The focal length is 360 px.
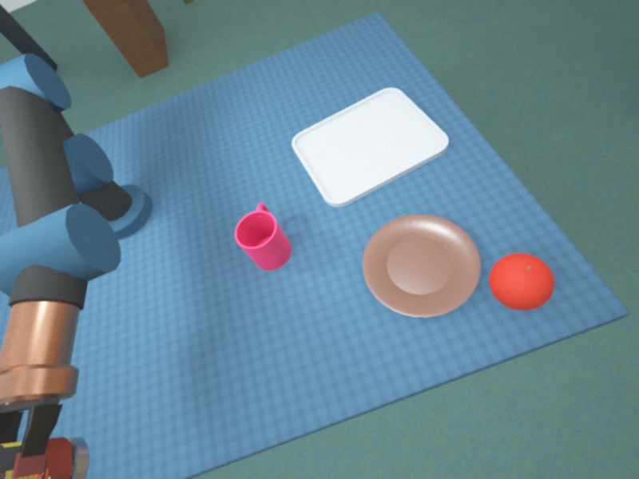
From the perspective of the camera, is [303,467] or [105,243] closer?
[105,243]

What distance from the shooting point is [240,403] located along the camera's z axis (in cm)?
54.4

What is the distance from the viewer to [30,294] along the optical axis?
15.94 inches

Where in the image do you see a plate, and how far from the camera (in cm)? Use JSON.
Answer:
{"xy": [421, 265], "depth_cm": 58.2}

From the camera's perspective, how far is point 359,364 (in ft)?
1.746

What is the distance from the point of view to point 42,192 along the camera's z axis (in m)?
0.472

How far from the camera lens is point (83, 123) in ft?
7.912

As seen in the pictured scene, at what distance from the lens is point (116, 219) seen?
0.751 metres

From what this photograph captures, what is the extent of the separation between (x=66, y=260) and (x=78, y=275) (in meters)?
0.024

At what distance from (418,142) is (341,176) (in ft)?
0.540

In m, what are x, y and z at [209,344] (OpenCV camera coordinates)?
(-0.184, 0.176, 0.603)

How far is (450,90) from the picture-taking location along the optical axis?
178.7 centimetres

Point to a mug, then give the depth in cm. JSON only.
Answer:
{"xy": [259, 233], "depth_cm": 66.1}

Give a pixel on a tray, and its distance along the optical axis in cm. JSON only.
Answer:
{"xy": [368, 146], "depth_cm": 73.4}

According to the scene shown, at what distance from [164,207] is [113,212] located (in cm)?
9.8

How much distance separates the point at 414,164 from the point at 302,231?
0.803 feet

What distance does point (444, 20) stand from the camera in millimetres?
2071

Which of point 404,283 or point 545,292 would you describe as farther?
point 404,283

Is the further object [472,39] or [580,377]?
[472,39]

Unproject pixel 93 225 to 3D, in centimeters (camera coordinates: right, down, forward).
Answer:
(-29.5, -1.8, 46.9)
